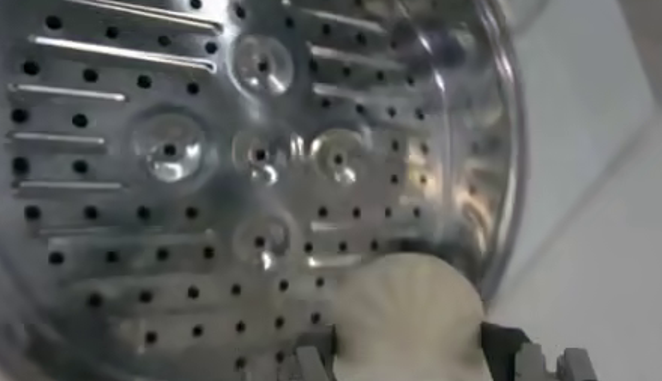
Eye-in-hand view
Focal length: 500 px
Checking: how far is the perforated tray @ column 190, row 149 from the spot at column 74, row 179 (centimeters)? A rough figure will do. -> 6
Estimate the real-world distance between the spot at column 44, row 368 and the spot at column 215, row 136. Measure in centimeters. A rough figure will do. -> 14
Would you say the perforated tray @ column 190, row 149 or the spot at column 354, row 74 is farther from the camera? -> spot at column 354, row 74
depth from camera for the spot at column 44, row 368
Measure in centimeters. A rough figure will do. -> 23
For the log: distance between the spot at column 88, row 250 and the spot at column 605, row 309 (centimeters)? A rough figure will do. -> 48
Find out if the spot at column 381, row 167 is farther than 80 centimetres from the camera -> no
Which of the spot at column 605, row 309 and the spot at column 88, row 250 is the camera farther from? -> spot at column 605, row 309
